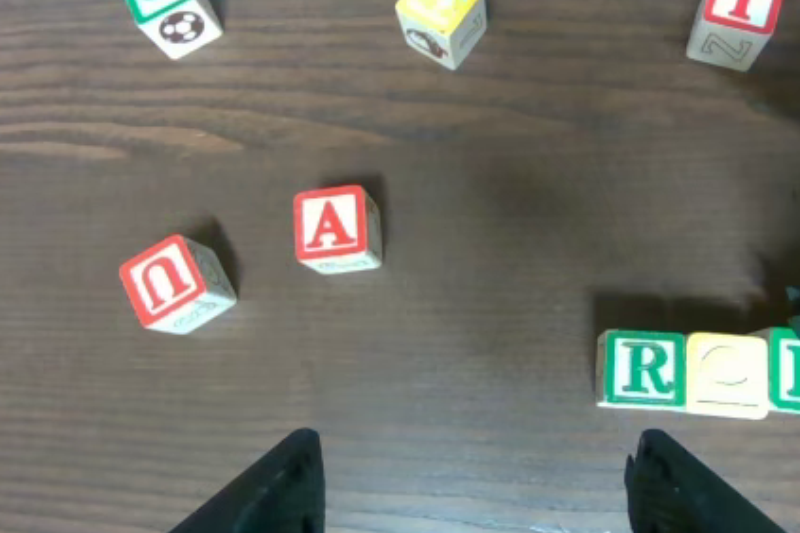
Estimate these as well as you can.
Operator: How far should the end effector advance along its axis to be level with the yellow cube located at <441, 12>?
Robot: Roughly 0.22 m.
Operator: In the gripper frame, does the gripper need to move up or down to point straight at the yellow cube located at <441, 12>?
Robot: It's up in the gripper's frame.
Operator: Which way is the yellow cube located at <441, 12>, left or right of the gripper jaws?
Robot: The answer is left.
